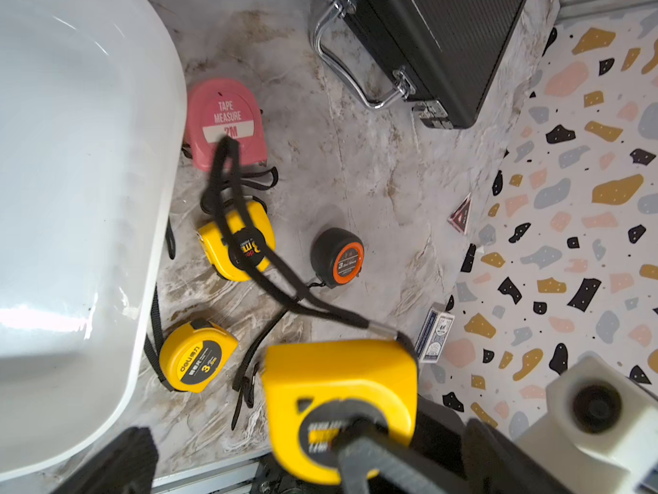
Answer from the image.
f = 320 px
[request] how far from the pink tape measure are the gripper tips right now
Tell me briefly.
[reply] roughly 0.210 m
